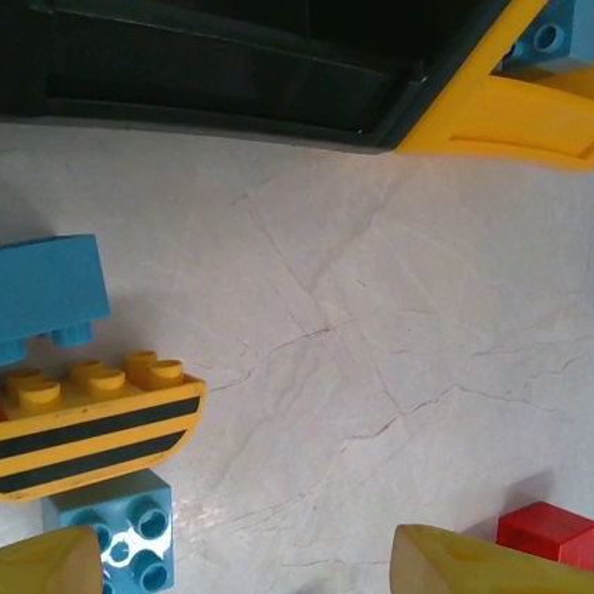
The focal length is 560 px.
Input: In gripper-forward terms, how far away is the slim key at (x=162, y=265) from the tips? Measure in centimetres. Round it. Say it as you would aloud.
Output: Slim key not visible.
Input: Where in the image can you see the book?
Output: No book in view.
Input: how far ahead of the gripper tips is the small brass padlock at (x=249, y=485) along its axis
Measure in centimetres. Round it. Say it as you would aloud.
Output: Not found.
